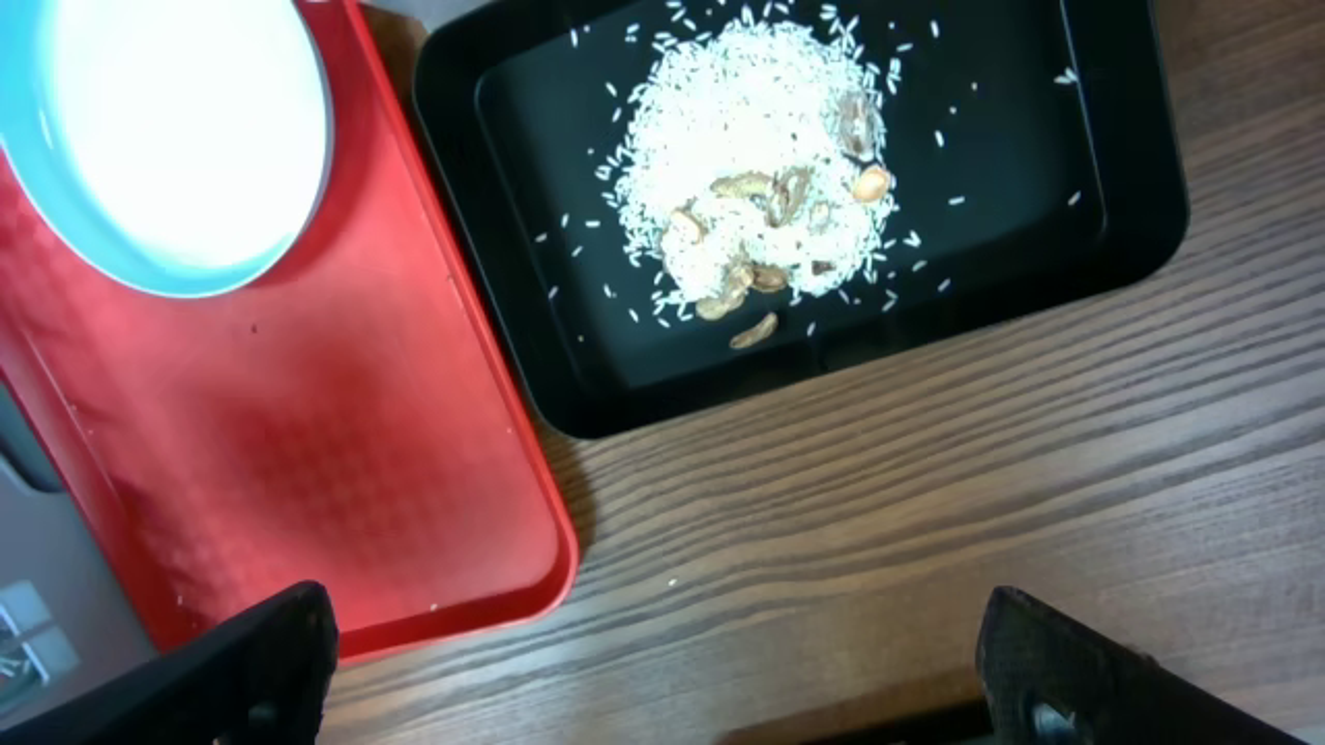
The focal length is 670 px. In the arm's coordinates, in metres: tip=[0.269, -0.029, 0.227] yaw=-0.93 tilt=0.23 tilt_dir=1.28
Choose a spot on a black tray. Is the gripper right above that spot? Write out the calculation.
Black tray: pixel (1050, 141)
Going straight down, the gripper lands at: (728, 327)
Error right in the image ≈ 0.133 m
Error up in the image ≈ 0.083 m
Image right, in the arm's axes = (cos(yaw), sin(yaw)) = (cos(-0.93), sin(-0.93)) = (0.598, -0.802)
Image up, in the arm's axes = (-sin(yaw), cos(yaw)) = (0.802, 0.598)
Move = error right × image right + error up × image up = 0.133 × (0.598, -0.802) + 0.083 × (0.802, 0.598) = (0.146, -0.057) m
Target = tip + move = (0.269, -0.029) + (0.146, -0.057) = (0.415, -0.086) m
Length of the move = √(0.146² + (-0.057)²) = 0.157 m
Lined up (within 0.02 m)? 0.157 ≥ 0.02, so no
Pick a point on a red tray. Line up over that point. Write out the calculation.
Red tray: pixel (282, 427)
Going straight down, the gripper lands at: (728, 327)
Error right in the image ≈ -0.249 m
Error up in the image ≈ -0.065 m
Image right, in the arm's axes = (cos(yaw), sin(yaw)) = (cos(-0.93), sin(-0.93)) = (0.598, -0.802)
Image up, in the arm's axes = (-sin(yaw), cos(yaw)) = (0.802, 0.598)
Move = error right × image right + error up × image up = -0.249 × (0.598, -0.802) + (-0.065) × (0.802, 0.598) = (-0.201, 0.161) m
Target = tip + move = (0.269, -0.029) + (-0.201, 0.161) = (0.068, 0.132) m
Length of the move = √((-0.201)² + 0.161²) = 0.258 m
Lined up before moving (within 0.02 m)? 0.258 ≥ 0.02, so no
